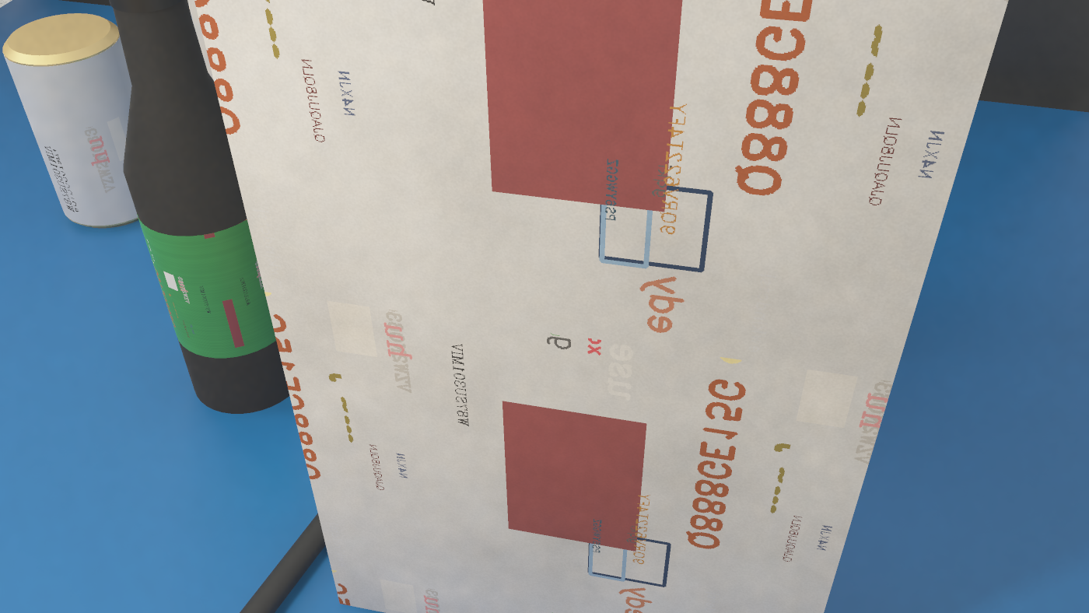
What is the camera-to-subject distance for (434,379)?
333 mm

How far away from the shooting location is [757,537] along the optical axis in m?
0.348

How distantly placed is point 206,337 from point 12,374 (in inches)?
5.56

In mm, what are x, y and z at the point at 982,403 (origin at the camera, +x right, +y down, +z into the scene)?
(231, 51, 528)

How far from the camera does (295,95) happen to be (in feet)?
0.896

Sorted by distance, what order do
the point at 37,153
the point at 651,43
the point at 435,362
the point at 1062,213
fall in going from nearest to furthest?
the point at 651,43 < the point at 435,362 < the point at 1062,213 < the point at 37,153

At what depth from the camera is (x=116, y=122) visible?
2.020 feet

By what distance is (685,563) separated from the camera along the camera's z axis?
0.365m

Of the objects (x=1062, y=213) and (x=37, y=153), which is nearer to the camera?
(x=1062, y=213)

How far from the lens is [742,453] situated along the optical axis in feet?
1.059

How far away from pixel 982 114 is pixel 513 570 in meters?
0.563

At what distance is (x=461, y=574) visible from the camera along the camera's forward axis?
15.82 inches

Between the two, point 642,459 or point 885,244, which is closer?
point 885,244

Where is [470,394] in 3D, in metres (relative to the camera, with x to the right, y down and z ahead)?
(-0.024, 0.029, 0.333)

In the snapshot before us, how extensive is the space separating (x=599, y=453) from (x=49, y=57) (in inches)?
17.01

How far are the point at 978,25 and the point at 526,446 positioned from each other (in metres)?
0.194

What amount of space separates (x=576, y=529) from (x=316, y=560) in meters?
0.149

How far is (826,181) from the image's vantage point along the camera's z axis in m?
0.254

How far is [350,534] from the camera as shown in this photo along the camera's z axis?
401 millimetres

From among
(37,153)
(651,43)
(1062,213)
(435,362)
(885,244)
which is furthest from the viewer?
(37,153)

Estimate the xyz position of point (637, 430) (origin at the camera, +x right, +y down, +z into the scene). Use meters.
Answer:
(0.030, 0.040, 0.327)

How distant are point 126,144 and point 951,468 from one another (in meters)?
0.418

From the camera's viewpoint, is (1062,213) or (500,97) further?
(1062,213)
